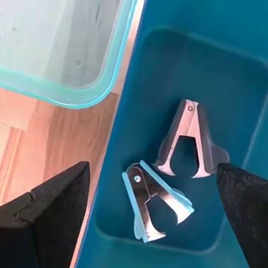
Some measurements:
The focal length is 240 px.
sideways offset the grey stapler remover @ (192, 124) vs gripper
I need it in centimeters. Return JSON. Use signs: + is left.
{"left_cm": -3.2}
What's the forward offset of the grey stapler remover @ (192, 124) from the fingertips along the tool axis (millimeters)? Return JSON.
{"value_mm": 69}
